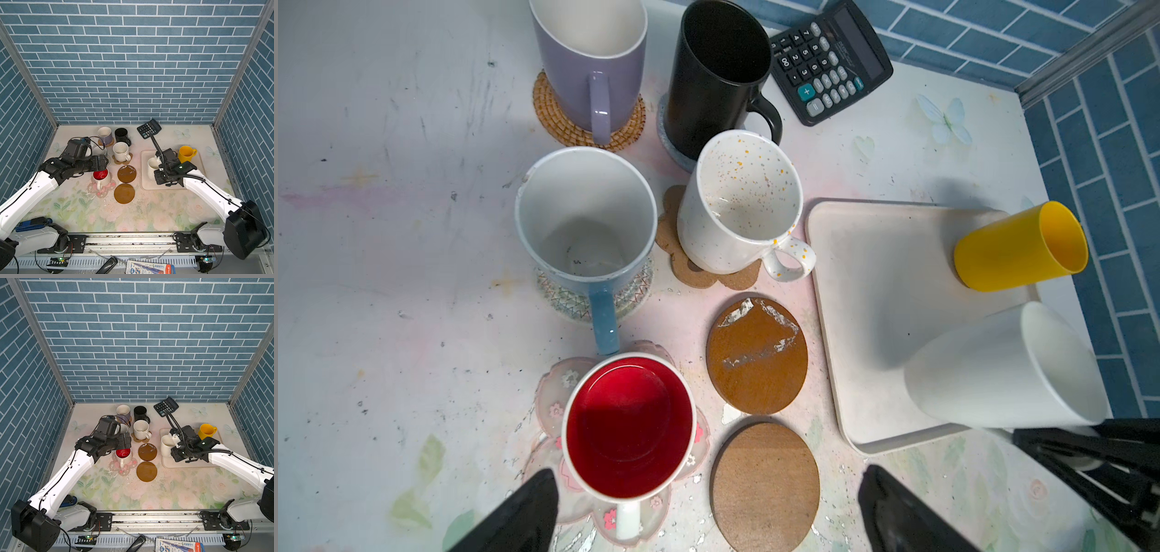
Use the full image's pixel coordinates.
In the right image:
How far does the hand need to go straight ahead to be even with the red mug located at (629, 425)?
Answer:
The red mug located at (629, 425) is 0.131 m ahead.
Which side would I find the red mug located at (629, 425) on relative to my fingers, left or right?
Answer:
Left, that's it.
